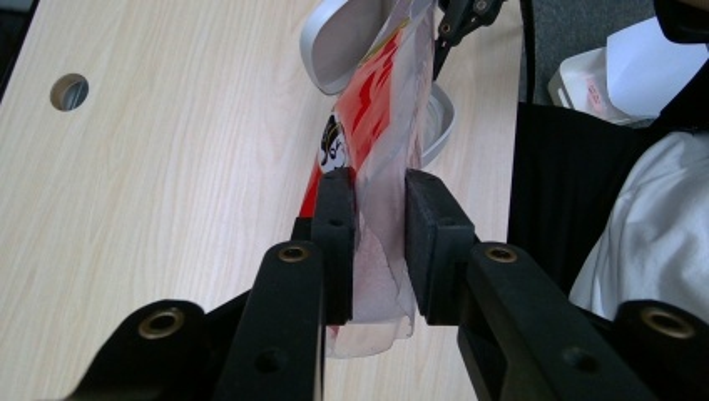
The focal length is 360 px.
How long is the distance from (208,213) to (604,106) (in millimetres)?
1003

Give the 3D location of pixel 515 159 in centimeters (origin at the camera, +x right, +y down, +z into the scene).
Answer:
(20.1, -5.1, 45.1)

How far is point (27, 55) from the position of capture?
44.3 centimetres

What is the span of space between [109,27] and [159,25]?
0.065m

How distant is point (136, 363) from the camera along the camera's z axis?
5.3 cm

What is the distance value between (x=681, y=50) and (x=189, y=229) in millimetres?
1174

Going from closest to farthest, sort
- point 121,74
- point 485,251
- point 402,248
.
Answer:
point 485,251 → point 402,248 → point 121,74

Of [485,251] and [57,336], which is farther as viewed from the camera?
[57,336]

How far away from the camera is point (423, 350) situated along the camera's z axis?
33.5 centimetres

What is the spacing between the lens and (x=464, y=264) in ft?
0.271

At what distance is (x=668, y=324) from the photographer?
0.062 m

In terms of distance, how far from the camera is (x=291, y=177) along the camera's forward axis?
381mm

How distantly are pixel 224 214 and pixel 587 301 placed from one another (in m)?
0.391

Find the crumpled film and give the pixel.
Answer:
(380, 107)

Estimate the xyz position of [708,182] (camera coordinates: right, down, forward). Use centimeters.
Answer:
(32.7, -1.7, 33.4)

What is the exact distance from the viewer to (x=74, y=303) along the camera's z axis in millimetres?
371

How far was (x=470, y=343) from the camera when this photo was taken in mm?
80

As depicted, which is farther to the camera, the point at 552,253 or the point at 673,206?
the point at 552,253
